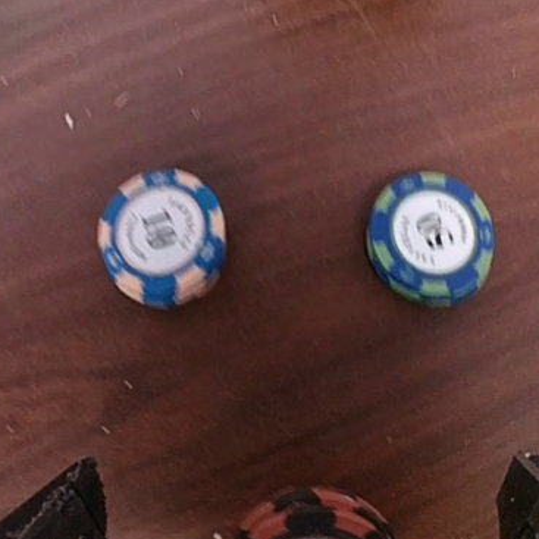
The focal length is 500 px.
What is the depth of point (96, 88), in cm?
18.9
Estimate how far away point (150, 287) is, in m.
0.141
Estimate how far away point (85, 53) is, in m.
0.197
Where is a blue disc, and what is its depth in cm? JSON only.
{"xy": [431, 231], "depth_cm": 14.9}
